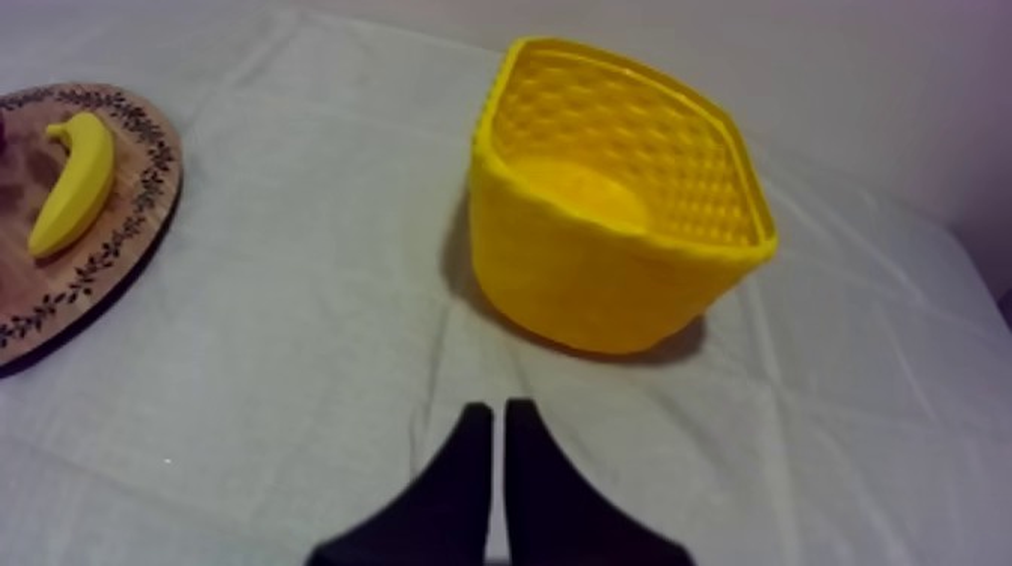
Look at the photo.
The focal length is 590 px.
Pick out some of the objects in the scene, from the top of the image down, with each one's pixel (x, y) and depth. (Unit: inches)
yellow banana: [76, 200]; 11.1 in
yellow basket: [612, 202]; 18.2 in
round wooden tray: [39, 301]; 9.9 in

